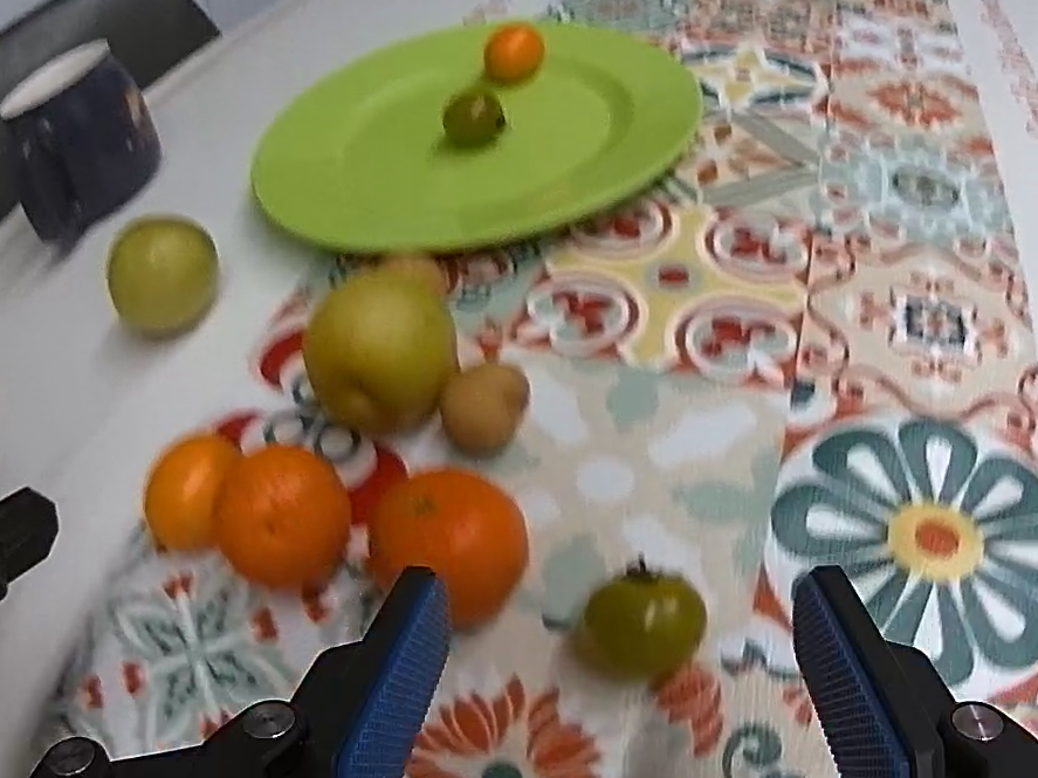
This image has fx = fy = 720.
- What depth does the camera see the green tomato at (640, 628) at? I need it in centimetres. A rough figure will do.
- Approximately 16 centimetres.
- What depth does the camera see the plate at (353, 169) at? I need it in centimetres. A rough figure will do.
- Approximately 32 centimetres.
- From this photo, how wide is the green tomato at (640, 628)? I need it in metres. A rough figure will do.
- Something like 0.03 metres.
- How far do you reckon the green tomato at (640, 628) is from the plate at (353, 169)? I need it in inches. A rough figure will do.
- Just about 10 inches.
